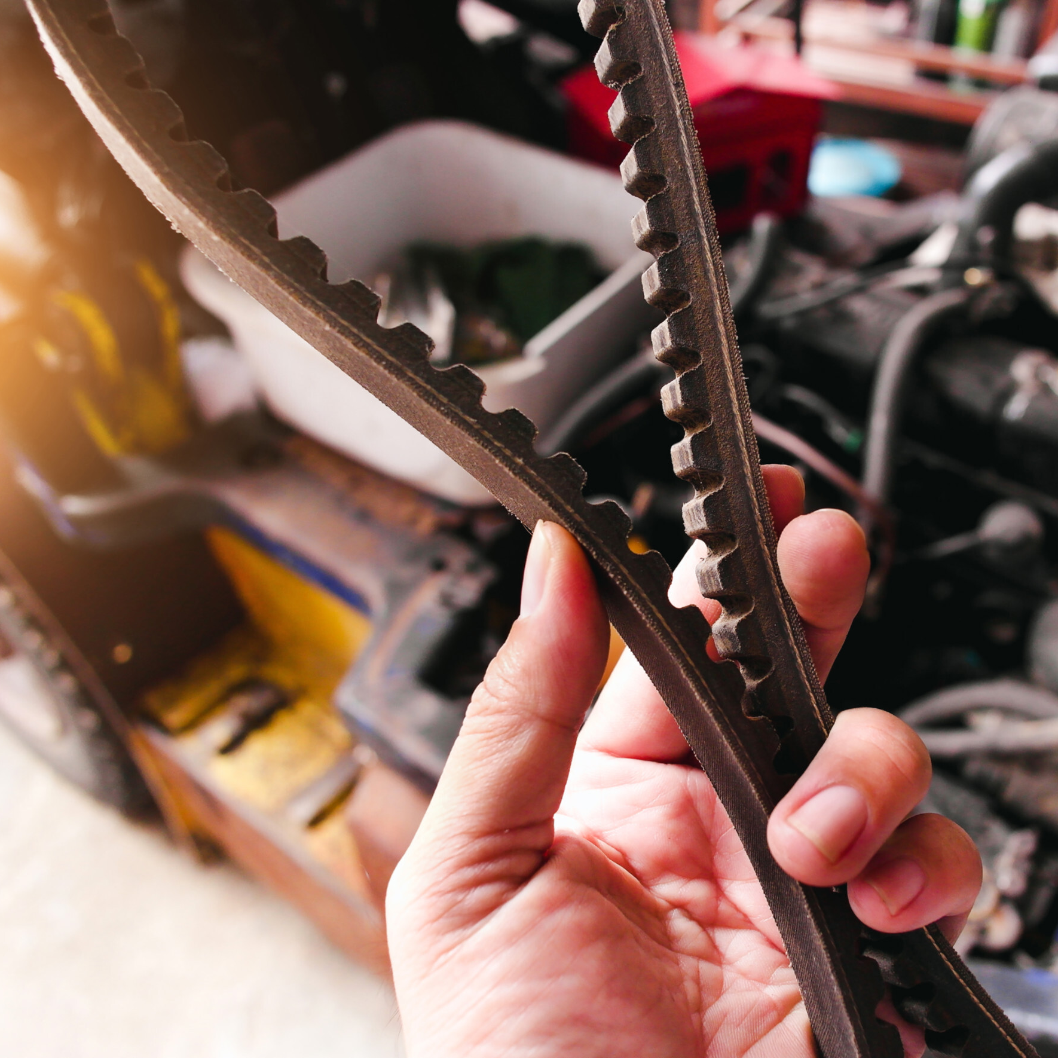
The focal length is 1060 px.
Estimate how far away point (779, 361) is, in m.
0.820
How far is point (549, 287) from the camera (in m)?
0.858
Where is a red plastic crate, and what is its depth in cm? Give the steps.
Pixel: (728, 126)
Endpoints: (566, 97), (814, 138)
Size in the image = √((814 - 566)² + (138 - 97)²) = 251 px
Actual size ≈ 23.3 cm
Distance = focal length · actual size / size in the image = 1060 · 23.3 / 251 = 98.4 cm
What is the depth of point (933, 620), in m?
0.814
